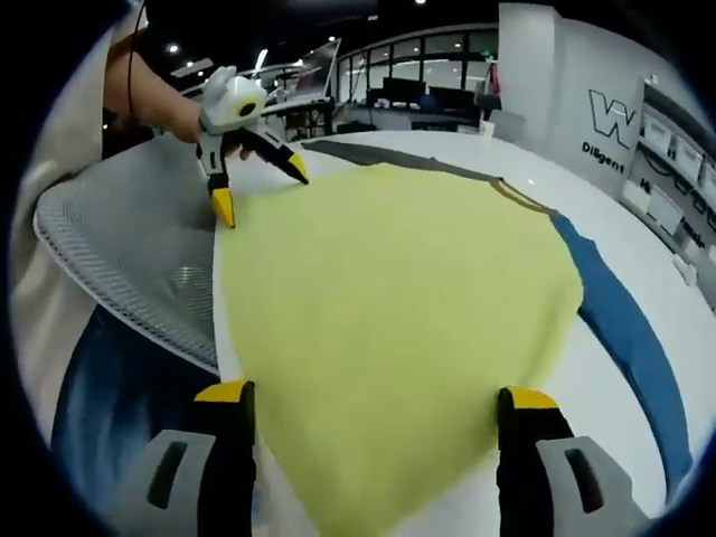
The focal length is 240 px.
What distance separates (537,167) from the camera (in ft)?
1.828

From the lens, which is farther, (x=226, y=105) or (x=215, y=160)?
(x=215, y=160)

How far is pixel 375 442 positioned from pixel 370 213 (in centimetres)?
21.8

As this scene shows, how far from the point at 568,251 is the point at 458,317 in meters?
0.202

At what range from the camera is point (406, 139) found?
59.9 centimetres

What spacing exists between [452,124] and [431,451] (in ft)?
8.923

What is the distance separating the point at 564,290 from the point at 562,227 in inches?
5.87

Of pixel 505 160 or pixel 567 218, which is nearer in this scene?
pixel 567 218

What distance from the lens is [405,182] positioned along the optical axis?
32.1 cm

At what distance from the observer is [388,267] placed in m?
0.188

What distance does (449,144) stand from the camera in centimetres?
58.6

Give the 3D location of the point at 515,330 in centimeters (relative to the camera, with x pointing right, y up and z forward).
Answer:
(10.1, -3.6, 14.3)

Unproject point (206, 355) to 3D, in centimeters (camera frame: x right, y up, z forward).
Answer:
(-11.1, -5.1, 12.6)

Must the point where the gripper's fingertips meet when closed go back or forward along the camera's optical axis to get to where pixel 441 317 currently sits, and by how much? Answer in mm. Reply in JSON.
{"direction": "forward", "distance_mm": 25}

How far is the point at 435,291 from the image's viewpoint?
0.170m

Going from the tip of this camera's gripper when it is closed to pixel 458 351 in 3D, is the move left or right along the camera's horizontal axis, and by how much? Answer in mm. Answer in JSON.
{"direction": "right", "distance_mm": 42}

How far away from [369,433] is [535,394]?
82mm

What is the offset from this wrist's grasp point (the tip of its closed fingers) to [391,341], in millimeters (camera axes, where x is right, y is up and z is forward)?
(1, 18, 12)

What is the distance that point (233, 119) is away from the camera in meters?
0.195

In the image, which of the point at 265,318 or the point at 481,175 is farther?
the point at 481,175

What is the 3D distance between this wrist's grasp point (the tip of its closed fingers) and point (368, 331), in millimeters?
32

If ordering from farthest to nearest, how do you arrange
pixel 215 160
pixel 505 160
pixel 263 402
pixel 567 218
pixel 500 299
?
pixel 505 160 → pixel 567 218 → pixel 215 160 → pixel 500 299 → pixel 263 402

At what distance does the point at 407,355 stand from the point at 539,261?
0.577 ft

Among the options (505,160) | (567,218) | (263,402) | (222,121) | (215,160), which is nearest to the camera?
(263,402)

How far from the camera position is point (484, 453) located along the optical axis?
0.285 feet

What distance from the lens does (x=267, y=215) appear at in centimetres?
25.6

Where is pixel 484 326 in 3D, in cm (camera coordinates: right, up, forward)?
(7.7, -3.2, 14.6)
